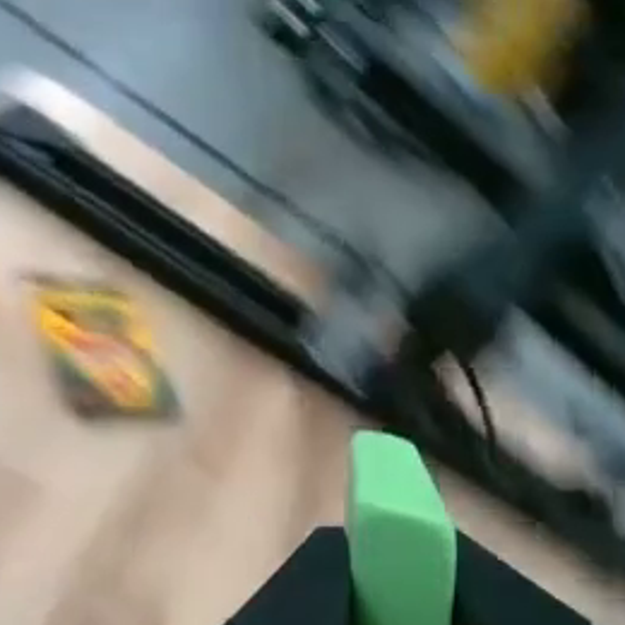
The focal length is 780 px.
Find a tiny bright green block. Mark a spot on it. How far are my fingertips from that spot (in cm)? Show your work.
Where the fingertips would meet: pixel (384, 559), depth: about 11.0 cm
Tiny bright green block: pixel (400, 568), depth: about 8.7 cm
Ahead = object depth - fingertip depth = 8.7 - 11.0 = -2.3 cm
Right of the fingertips: about 0.0 cm
Down from the fingertips: about -0.3 cm
Total distance = sqrt(ahead^2 + right^2 + down^2) = sqrt((-2.3)^2 + 0.0^2 + (-0.3)^2) = 2.3 cm
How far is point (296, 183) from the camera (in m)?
2.902
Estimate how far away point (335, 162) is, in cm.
324.8
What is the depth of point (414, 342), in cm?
60.8
